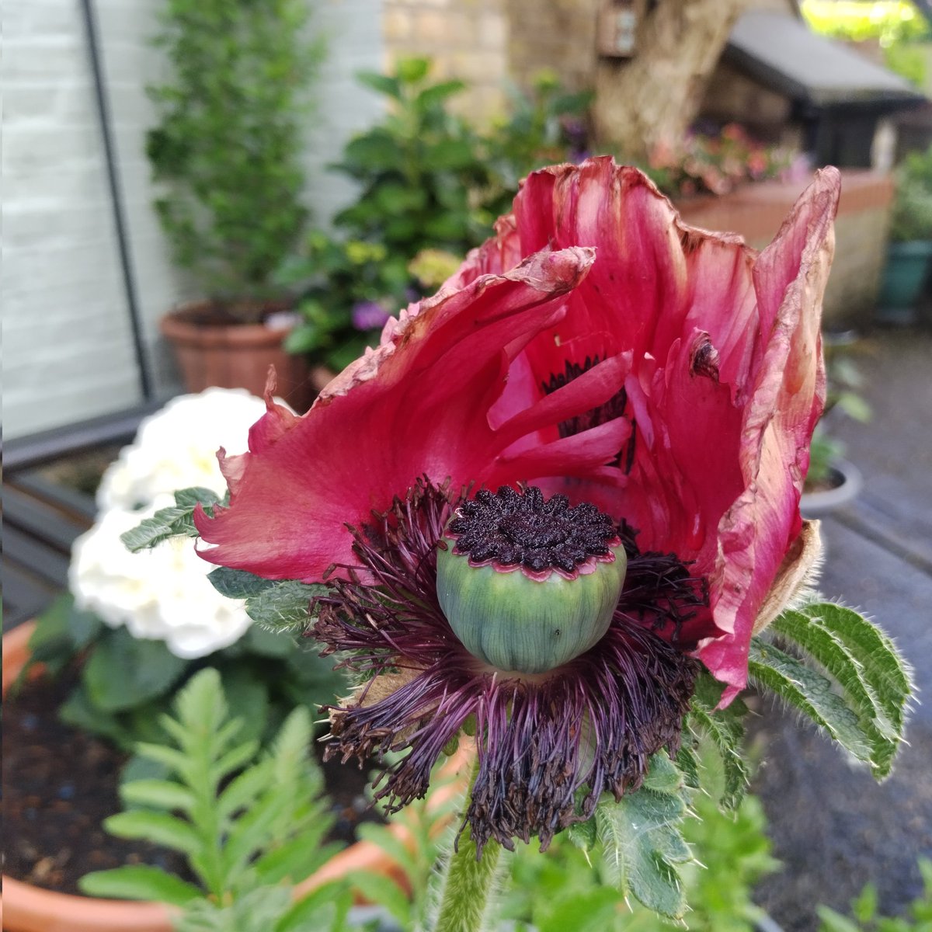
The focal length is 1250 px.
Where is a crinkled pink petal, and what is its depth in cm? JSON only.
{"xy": [686, 371], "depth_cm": 16.8}
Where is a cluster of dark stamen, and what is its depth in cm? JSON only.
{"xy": [507, 713], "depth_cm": 17.7}
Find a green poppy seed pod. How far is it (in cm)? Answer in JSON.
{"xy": [526, 611], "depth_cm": 16.6}
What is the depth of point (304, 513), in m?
0.17
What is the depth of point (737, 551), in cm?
15.1
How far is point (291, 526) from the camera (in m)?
0.17
